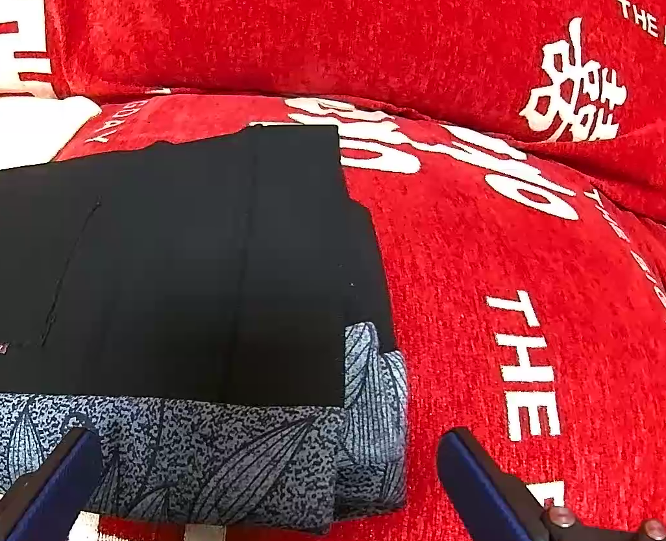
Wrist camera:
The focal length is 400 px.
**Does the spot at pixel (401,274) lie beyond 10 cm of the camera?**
yes

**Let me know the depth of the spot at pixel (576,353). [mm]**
239 mm

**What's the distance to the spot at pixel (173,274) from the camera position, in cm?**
15.3 cm

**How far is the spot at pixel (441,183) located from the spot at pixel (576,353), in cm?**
19.0 cm

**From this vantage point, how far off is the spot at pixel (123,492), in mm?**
104 mm

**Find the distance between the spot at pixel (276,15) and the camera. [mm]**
382 mm

